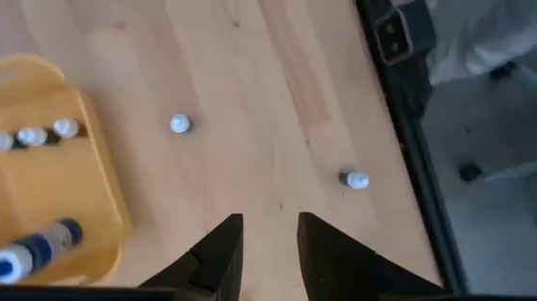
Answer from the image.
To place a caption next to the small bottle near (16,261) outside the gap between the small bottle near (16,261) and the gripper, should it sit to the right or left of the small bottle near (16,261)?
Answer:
left
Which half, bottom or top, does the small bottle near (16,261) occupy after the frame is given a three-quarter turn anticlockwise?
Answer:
top
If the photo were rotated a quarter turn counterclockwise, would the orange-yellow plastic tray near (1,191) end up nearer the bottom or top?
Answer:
bottom
